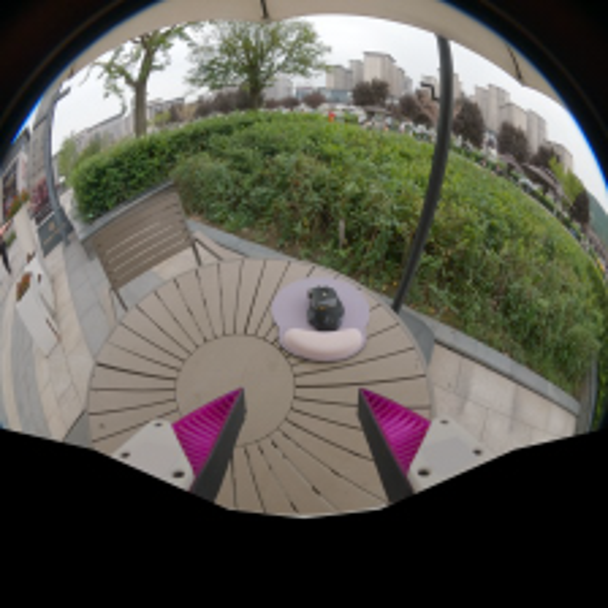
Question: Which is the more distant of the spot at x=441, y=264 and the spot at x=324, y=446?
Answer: the spot at x=441, y=264

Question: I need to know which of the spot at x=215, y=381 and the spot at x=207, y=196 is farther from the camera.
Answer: the spot at x=207, y=196

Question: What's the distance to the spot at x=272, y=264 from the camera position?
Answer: 0.69 m

